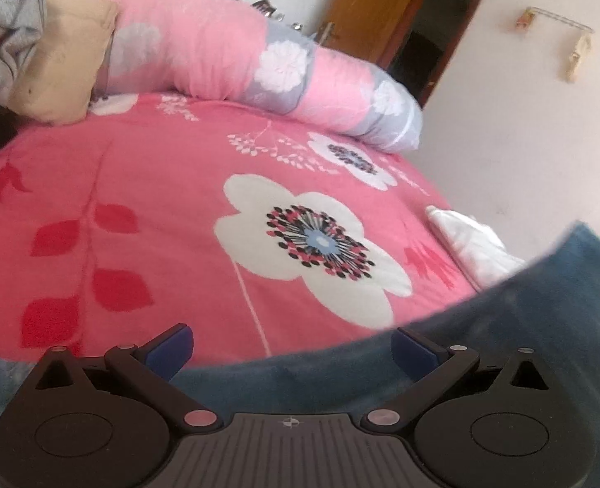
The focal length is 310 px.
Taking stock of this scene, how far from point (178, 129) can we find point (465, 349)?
19.20 inches

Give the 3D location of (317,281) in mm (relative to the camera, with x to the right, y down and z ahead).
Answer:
(18, 37, 310)

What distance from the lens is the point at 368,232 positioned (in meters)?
0.45

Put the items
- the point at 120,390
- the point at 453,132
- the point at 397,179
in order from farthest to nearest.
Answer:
the point at 453,132, the point at 397,179, the point at 120,390

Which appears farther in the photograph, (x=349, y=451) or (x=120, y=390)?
(x=120, y=390)

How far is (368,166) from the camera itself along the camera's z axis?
0.73 metres

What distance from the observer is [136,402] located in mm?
60

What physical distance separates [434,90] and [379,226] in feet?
5.97

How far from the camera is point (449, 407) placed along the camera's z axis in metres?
0.06

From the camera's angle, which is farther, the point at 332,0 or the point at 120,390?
the point at 332,0

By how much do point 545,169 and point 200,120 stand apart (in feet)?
5.01

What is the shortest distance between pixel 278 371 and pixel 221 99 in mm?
580

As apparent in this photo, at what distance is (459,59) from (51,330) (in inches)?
89.02

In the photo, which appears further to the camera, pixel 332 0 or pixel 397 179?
pixel 332 0

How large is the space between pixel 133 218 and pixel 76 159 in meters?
0.14

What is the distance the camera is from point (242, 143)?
498 mm

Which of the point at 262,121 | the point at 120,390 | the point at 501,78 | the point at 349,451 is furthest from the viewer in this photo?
the point at 501,78

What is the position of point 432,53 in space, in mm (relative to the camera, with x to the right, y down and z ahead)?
(1154, -1664, 2152)

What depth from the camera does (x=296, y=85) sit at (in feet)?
2.01

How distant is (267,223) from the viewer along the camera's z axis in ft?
1.16

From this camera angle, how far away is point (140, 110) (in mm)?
450

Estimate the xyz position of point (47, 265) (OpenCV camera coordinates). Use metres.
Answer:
(-0.199, 0.015, 0.185)

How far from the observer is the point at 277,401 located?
0.16 m
